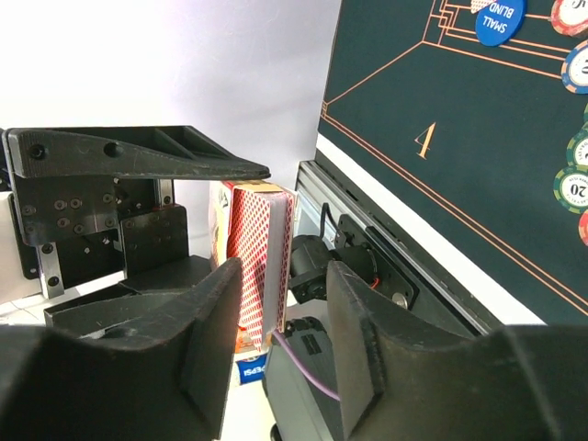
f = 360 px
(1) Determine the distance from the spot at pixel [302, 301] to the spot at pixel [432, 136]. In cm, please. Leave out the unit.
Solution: 27.5
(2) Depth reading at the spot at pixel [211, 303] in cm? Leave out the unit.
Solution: 9.3
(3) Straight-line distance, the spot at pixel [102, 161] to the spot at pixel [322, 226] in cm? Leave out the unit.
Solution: 47.9
